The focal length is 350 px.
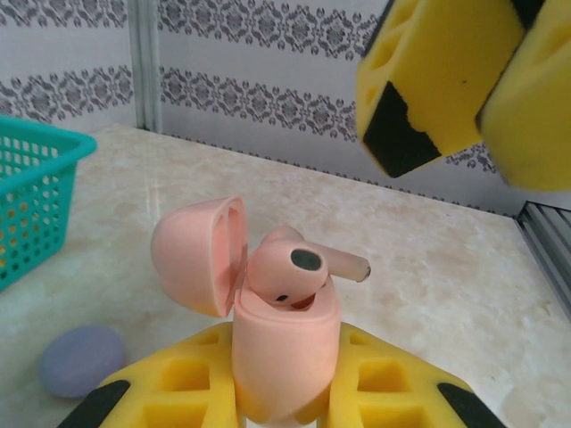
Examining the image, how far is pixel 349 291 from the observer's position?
1.107 feet

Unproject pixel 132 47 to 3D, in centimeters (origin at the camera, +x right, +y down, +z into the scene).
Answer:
(-27.6, -31.8, 65.2)

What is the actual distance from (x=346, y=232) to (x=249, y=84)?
365 mm

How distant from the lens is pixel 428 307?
1.083 feet

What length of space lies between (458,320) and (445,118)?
28.8 centimetres

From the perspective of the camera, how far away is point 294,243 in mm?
68

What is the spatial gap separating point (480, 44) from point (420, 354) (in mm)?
259

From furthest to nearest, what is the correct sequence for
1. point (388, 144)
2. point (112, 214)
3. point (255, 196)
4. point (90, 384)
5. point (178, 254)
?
point (255, 196)
point (112, 214)
point (90, 384)
point (388, 144)
point (178, 254)

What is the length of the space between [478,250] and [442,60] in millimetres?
412

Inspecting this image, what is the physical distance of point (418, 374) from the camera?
6.4cm

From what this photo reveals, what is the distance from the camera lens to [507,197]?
58.9 centimetres

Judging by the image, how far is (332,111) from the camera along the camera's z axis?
619 millimetres

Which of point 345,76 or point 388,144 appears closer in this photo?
point 388,144

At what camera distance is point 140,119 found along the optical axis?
720 mm

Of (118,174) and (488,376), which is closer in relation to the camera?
(488,376)

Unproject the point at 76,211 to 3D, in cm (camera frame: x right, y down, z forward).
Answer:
(-23.1, -0.6, 39.6)

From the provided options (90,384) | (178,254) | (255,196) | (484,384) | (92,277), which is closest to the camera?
(178,254)

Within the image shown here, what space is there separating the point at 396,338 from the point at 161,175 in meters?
0.378

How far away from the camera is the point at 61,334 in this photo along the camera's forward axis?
25.6 centimetres

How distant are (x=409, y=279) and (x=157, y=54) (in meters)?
0.611

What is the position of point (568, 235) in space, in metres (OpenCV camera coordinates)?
(0.410, 0.027, 0.492)

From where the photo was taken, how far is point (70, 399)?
21.7 centimetres

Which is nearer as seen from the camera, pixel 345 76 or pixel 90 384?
pixel 90 384
